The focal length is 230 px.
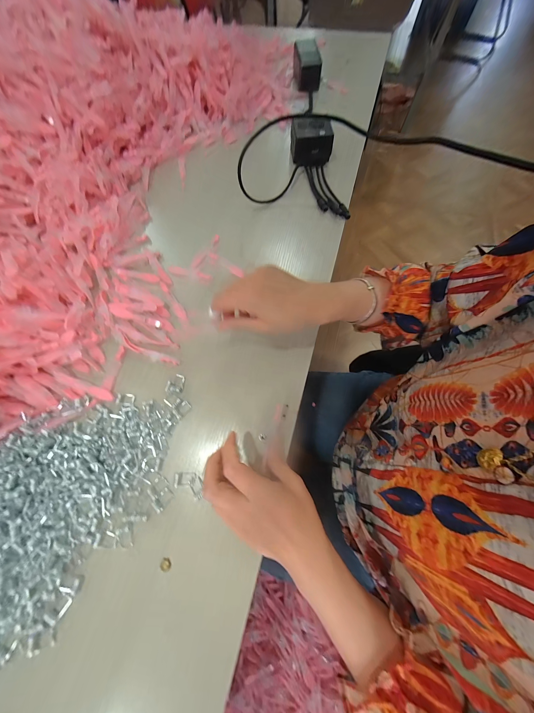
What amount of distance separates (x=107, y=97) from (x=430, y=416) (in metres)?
0.730

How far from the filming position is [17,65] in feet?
1.327

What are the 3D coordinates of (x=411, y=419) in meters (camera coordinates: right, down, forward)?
(0.159, 0.069, 0.254)

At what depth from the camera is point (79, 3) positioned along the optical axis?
0.427 m

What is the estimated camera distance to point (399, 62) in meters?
1.714

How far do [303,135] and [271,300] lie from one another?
405 mm

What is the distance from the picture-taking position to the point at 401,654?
0.656ft

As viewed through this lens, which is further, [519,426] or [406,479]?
[406,479]

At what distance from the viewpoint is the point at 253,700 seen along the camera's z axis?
21.96 inches

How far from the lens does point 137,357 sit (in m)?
0.335

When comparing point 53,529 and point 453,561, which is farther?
point 53,529

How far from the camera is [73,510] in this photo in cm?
25.8

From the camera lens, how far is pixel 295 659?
0.592 meters

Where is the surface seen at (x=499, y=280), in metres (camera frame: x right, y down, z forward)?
(0.232, -0.075, 0.231)

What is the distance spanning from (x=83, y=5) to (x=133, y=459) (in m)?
0.807

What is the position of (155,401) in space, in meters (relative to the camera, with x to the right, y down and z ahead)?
(-0.147, 0.060, 0.306)

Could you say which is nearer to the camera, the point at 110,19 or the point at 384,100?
the point at 110,19

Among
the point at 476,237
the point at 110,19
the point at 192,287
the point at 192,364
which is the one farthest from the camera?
the point at 476,237

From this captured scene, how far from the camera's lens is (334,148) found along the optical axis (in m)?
0.456

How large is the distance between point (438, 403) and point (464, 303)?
0.119 m

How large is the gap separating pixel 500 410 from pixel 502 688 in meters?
0.183

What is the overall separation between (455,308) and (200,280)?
1.132 feet

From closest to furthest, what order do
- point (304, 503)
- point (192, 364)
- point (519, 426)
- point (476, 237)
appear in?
point (519, 426)
point (304, 503)
point (192, 364)
point (476, 237)
